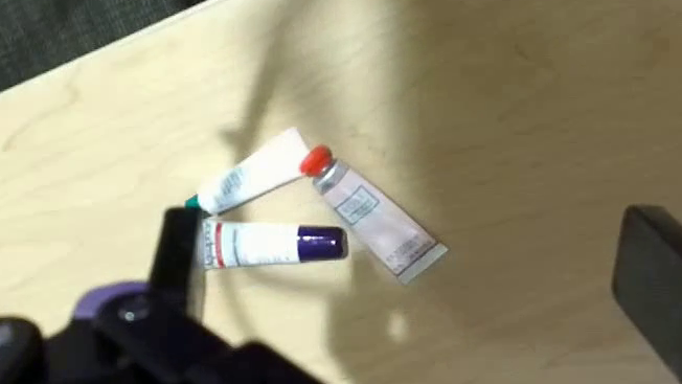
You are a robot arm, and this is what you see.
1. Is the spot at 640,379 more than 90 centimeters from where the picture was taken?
no
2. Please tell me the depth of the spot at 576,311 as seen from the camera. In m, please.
0.381 meters
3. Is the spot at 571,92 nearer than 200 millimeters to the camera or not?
no
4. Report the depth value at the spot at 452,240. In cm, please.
37.9 centimeters
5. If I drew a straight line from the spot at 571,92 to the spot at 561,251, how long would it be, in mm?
75 millimeters
